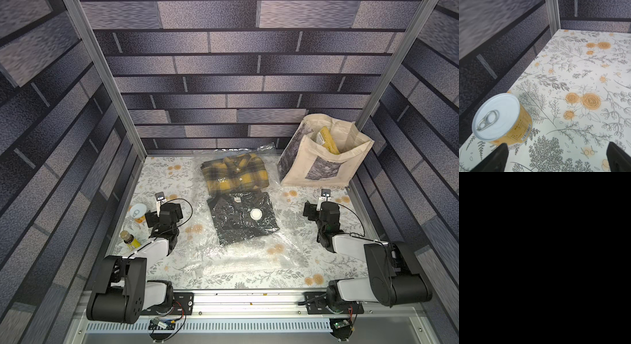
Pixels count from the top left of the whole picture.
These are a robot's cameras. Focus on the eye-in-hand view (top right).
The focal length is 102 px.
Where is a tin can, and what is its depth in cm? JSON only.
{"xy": [498, 119], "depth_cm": 15.4}
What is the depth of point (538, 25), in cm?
37.9
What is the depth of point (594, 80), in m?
0.247
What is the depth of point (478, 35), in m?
0.220
